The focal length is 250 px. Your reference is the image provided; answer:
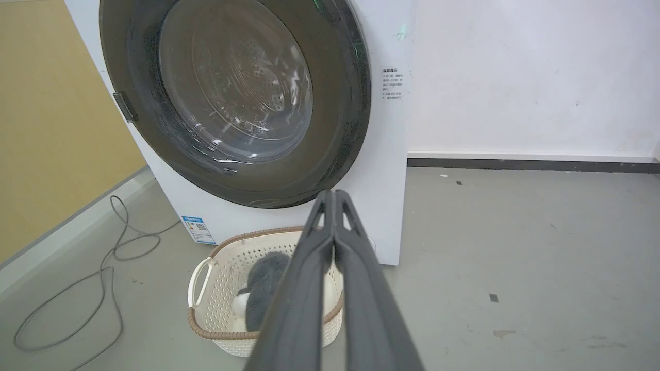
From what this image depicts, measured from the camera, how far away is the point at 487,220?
0.748 metres

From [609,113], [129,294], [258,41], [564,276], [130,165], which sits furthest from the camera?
[130,165]

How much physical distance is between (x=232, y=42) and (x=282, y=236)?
1.357ft

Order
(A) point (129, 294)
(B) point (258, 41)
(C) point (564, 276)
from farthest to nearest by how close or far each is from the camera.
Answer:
(A) point (129, 294) → (C) point (564, 276) → (B) point (258, 41)

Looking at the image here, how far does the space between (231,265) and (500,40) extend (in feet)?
3.163

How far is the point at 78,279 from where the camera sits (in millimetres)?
737

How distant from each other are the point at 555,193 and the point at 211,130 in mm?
1040

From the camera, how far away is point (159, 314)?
615 millimetres

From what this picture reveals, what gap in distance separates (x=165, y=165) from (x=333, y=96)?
456mm

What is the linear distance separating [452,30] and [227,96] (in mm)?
673

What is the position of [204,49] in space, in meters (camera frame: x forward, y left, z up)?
(0.447, 0.223, 0.243)

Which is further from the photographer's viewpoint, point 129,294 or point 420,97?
point 420,97

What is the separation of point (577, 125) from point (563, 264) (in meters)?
0.504

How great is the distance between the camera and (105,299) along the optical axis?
2.181 feet

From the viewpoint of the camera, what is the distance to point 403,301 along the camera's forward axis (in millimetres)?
577

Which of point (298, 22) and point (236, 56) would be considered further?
point (236, 56)

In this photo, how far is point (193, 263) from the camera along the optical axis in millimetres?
739

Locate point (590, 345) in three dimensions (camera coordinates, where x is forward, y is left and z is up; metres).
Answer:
(0.451, -0.505, -0.312)

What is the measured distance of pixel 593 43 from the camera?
668 mm

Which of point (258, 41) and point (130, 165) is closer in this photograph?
point (258, 41)

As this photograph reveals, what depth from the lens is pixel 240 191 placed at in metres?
0.540

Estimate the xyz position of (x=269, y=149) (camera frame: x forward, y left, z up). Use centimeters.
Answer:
(52.5, 12.3, 7.3)

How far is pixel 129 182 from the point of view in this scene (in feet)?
3.542
